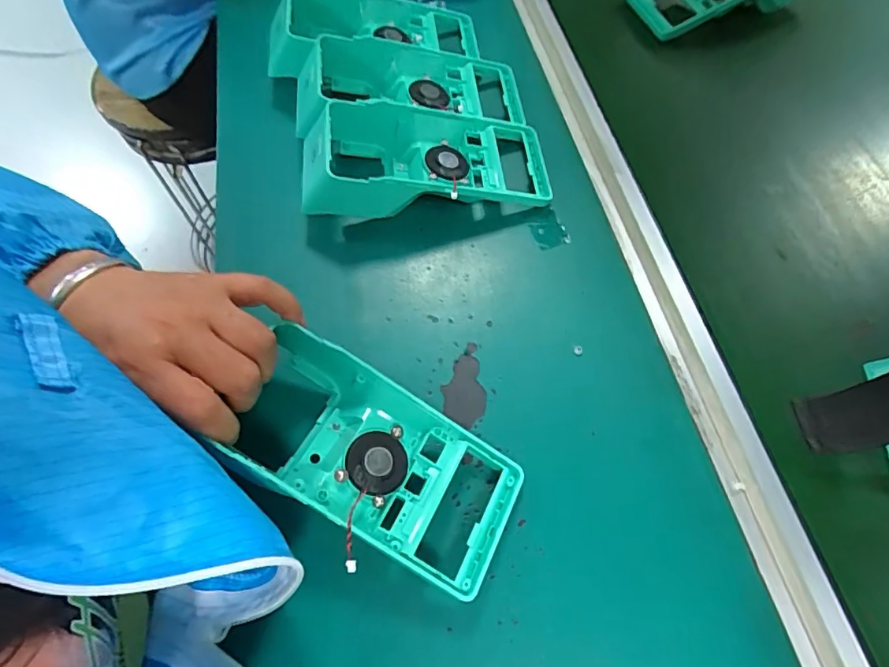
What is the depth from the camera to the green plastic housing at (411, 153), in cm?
38.8
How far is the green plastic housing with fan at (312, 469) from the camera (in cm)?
27.9
